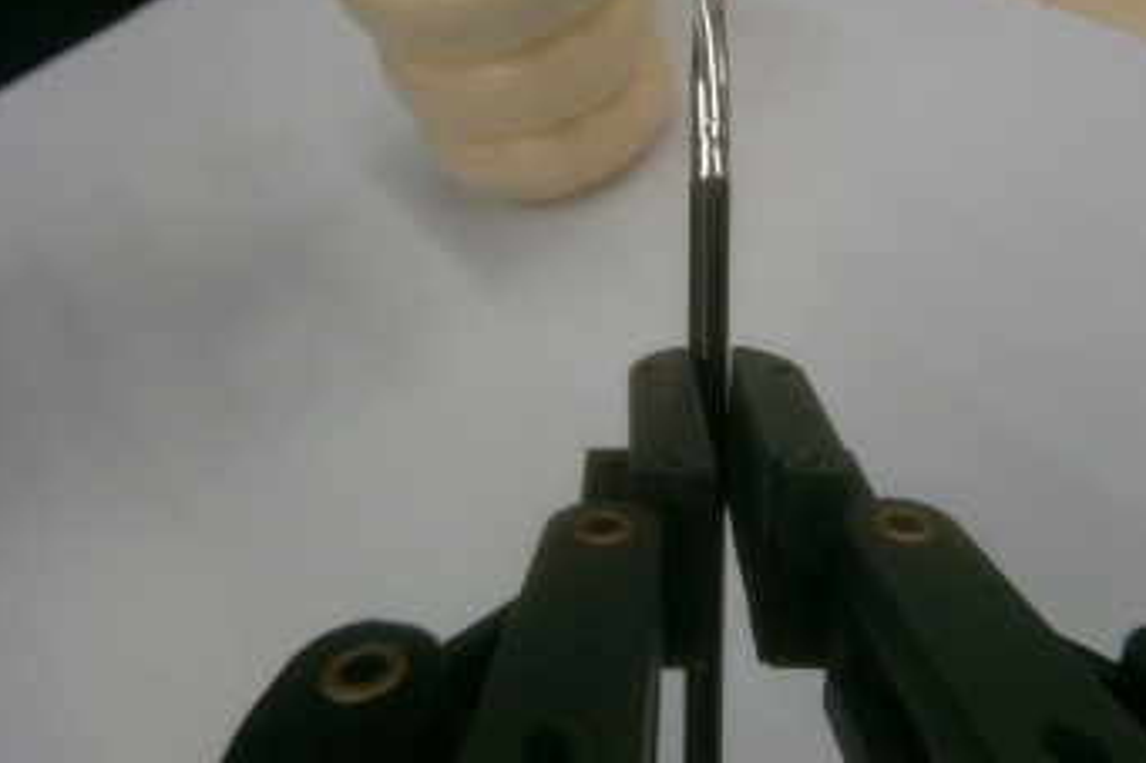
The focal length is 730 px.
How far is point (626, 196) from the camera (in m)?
0.28
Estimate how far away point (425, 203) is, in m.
0.29
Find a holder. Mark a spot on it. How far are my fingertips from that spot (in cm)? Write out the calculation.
Where the fingertips would meet: pixel (698, 401), depth ≈ 11.2 cm
Holder: pixel (509, 72), depth ≈ 23.3 cm
Forward = object depth - fingertip depth = 23.3 - 11.2 = 12.1 cm
Right of the fingertips ≈ -5.1 cm
Down from the fingertips ≈ -9.8 cm
Total distance = sqrt(forward^2 + right^2 + down^2) = sqrt(12.1^2 + (-5.1)^2 + (-9.8)^2) = 16.4 cm
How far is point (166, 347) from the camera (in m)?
0.28
